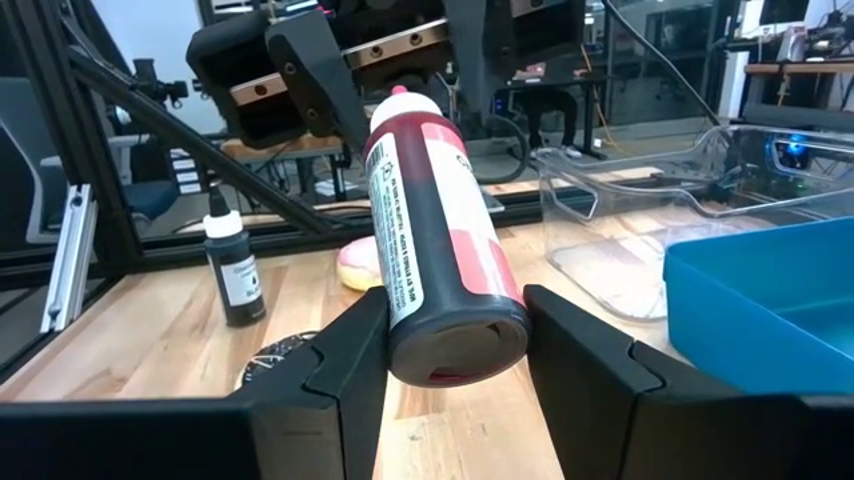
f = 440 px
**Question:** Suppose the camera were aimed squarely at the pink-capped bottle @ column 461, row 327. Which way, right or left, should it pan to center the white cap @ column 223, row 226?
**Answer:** left

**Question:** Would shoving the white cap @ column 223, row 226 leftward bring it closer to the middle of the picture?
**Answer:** no

